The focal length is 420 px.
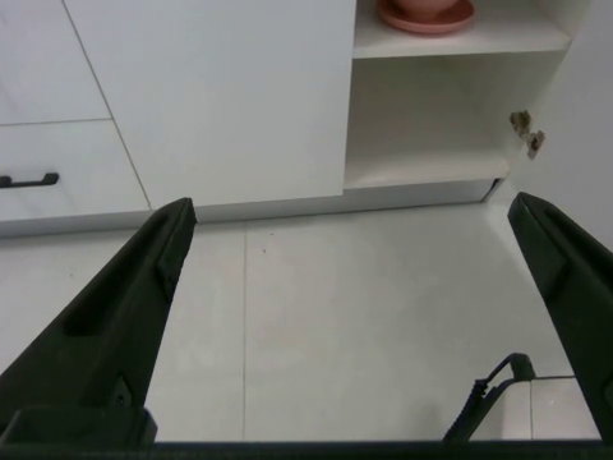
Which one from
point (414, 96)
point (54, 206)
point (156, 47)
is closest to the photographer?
point (156, 47)

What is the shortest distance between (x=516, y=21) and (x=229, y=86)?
492 mm

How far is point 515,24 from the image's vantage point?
2.263ft

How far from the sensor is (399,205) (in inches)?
36.46

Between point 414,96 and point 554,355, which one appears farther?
point 414,96

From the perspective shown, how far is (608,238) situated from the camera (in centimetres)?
64.5

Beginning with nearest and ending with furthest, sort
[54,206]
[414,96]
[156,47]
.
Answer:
[156,47] → [54,206] → [414,96]

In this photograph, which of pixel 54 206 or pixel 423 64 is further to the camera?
pixel 423 64

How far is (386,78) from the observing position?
1053mm

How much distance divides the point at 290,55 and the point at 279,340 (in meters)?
0.461

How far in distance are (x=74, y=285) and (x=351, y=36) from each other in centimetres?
66.2

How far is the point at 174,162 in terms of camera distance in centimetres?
72.8

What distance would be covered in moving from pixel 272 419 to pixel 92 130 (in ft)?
1.731

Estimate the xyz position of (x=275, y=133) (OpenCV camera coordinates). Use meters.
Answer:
(-0.050, -0.157, 0.701)

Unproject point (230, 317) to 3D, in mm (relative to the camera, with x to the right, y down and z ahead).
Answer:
(-135, 159, 768)

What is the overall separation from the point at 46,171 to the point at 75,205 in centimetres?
8.2

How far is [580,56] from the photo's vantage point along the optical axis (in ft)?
2.097

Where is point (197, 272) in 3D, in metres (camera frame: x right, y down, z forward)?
(-0.209, 0.084, 0.828)

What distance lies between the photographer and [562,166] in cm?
71.2

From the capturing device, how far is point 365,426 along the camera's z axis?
25.40 inches

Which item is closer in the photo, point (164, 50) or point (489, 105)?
point (164, 50)

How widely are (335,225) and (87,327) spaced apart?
0.822 m

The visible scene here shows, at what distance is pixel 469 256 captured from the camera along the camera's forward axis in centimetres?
85.0
